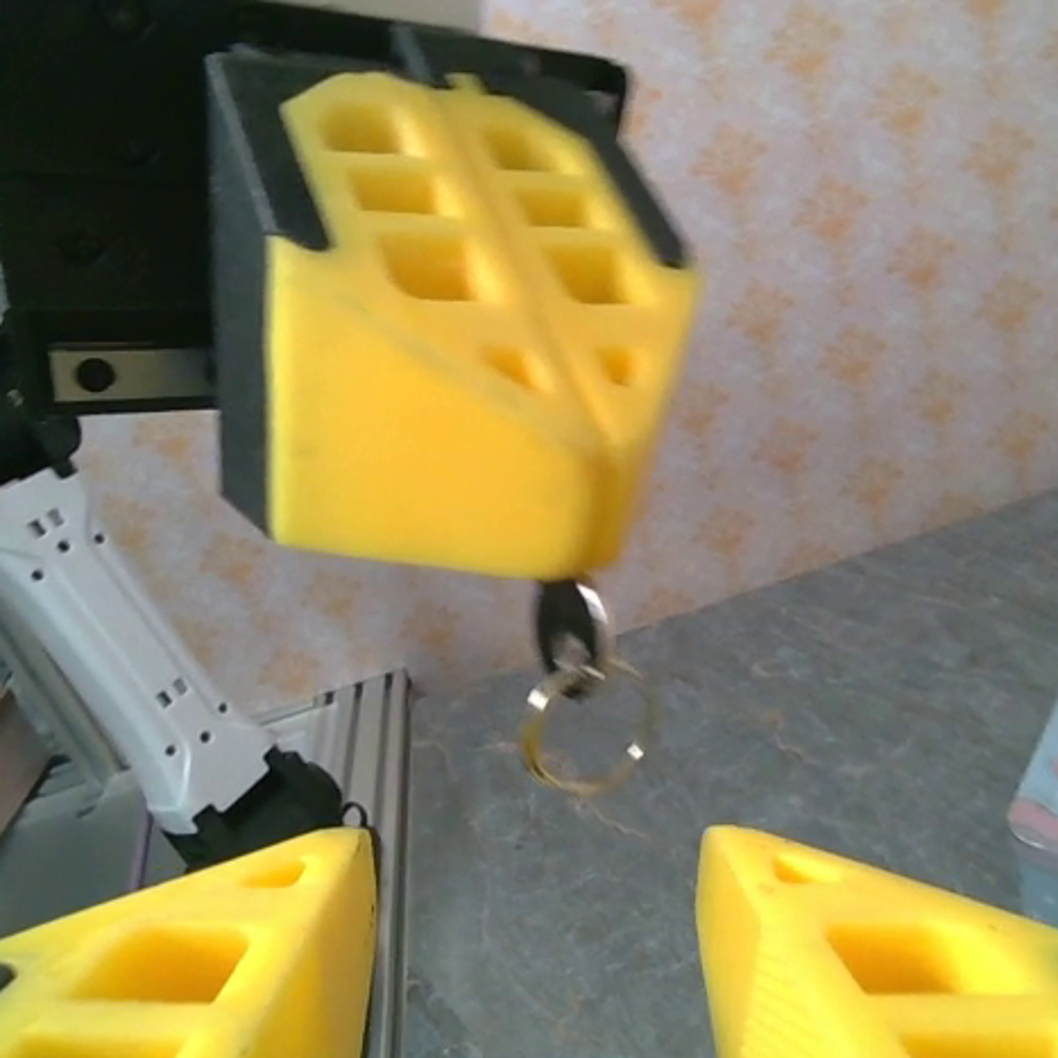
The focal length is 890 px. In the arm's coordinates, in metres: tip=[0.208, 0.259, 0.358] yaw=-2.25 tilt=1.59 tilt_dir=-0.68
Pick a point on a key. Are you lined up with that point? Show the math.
Key: at (572, 630)
Spot straight below the gripper: below the picture
Error right in the picture ≈ 0.009 m
Error up in the picture ≈ 0.013 m
Picture right, in the arm's axes = (cos(yaw), sin(yaw)) = (cos(-2.25), sin(-2.25)) = (-0.628, -0.778)
Picture up, in the arm's axes = (-sin(yaw), cos(yaw)) = (0.778, -0.628)
Move = error right × picture right + error up × picture up = 0.009 × (-0.628, -0.778) + 0.013 × (0.778, -0.628) = (0.004, -0.015) m
Goal = tip + move = (0.208, 0.259) + (0.004, -0.015) = (0.212, 0.244) m
Distance to move = √(0.004² + (-0.015)²) = 0.016 m
Lined up (within 0.02 m)? 0.016 < 0.02, so yes
